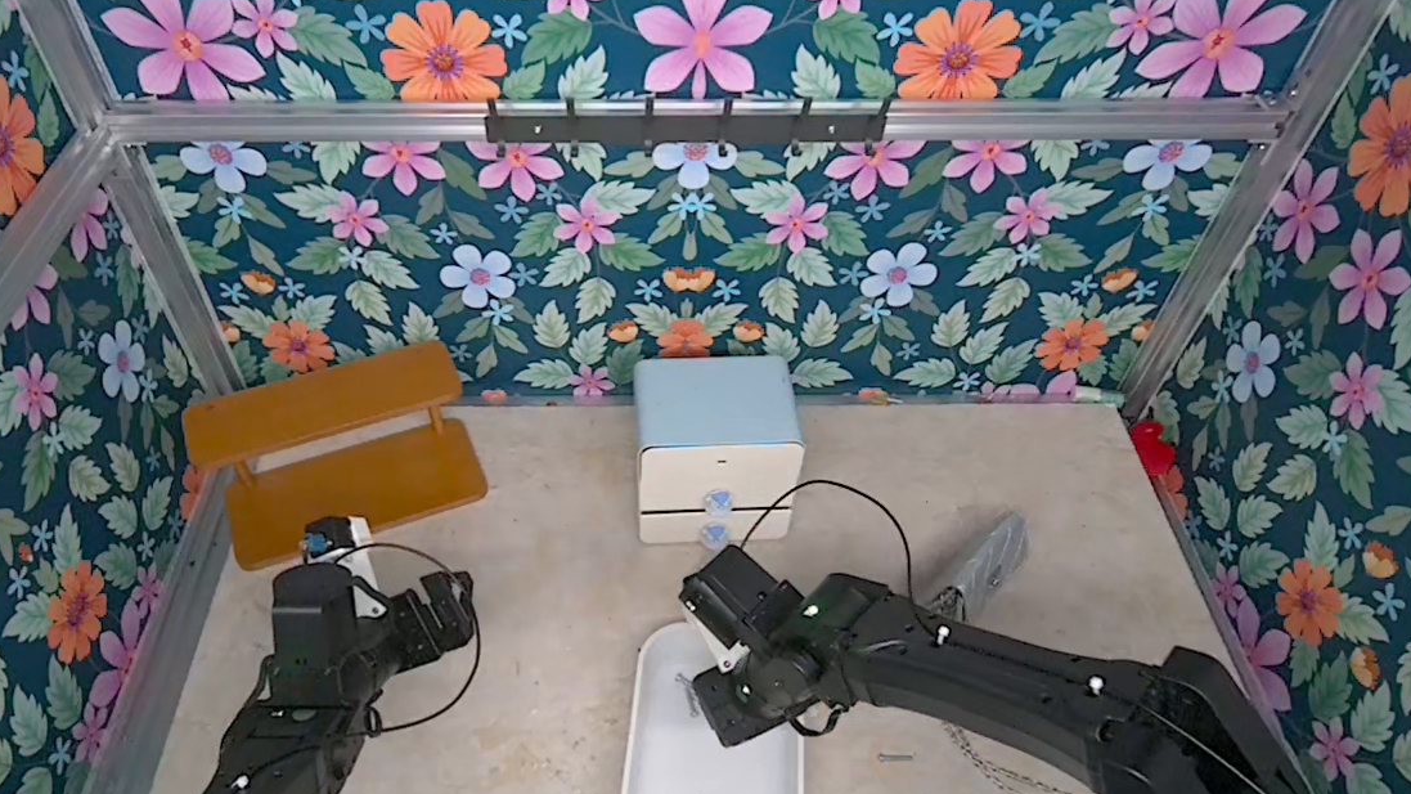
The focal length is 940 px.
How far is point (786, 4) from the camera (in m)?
0.882
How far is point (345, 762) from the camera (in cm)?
65.7
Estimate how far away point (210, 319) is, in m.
1.162
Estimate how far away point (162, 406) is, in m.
1.112
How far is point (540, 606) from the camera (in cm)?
103.6
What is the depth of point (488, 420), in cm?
122.9
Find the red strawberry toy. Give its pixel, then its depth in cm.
(1156, 454), 119.5 cm
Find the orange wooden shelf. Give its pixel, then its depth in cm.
(437, 467), 116.1 cm
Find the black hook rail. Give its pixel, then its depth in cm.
(571, 126), 93.3 cm
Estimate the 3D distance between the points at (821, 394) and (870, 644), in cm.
69.2
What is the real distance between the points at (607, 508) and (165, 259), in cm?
57.6
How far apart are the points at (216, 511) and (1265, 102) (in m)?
1.220
